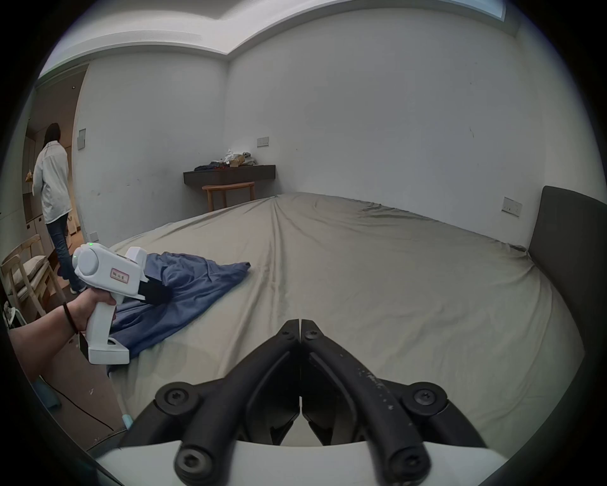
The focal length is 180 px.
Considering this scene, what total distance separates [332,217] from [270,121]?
1.334m

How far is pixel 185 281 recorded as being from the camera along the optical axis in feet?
1.173

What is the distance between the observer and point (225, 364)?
8.51 inches

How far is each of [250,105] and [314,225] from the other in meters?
1.780

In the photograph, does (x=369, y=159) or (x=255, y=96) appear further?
(x=255, y=96)

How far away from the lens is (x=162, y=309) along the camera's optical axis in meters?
0.274

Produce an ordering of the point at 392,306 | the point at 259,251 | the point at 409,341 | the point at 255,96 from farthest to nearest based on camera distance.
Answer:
the point at 255,96 → the point at 259,251 → the point at 392,306 → the point at 409,341

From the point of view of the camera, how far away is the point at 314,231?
28.35 inches

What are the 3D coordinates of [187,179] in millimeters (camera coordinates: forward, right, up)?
(1676, -1314, 724)

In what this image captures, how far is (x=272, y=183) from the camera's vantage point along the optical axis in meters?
1.761

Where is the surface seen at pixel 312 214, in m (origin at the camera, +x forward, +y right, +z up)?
(0.935, 0.045, 0.152)

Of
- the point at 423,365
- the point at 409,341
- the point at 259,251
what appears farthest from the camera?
the point at 259,251

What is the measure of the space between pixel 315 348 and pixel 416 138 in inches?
52.65

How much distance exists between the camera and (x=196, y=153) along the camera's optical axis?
1742 millimetres

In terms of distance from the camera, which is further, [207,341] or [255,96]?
[255,96]

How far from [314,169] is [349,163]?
1.042 ft

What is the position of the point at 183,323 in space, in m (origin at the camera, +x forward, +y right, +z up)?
(0.269, -0.227, -0.151)

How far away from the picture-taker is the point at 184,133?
1.526m

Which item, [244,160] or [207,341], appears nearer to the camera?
[207,341]

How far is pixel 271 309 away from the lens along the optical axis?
1.088 ft

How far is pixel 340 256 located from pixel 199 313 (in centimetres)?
40.7

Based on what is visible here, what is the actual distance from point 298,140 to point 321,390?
1668mm

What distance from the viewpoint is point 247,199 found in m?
1.492
